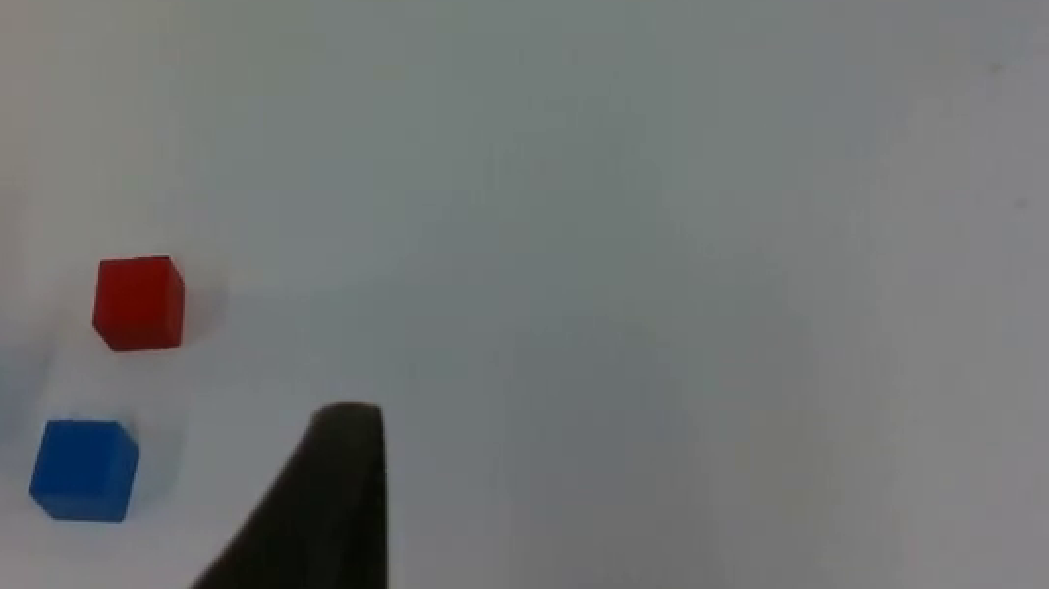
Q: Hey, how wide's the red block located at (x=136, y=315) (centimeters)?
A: Around 3.6 cm, I'd say.
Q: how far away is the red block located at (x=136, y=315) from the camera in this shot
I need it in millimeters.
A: Maybe 487 mm.
